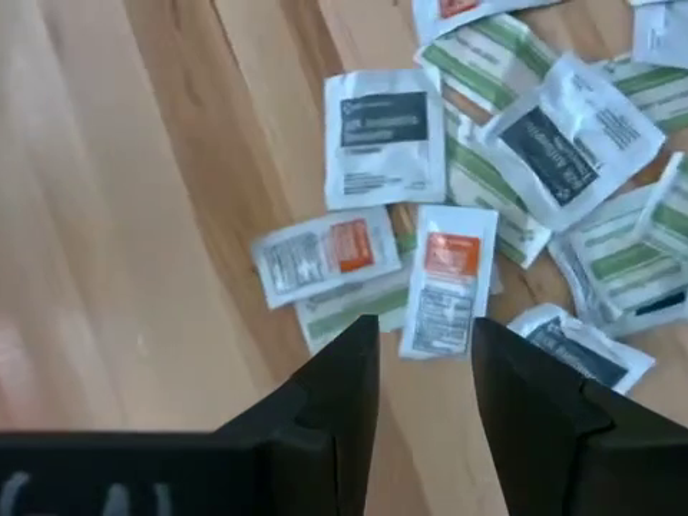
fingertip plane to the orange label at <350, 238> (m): 0.089
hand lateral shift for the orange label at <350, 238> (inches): left by 1.1
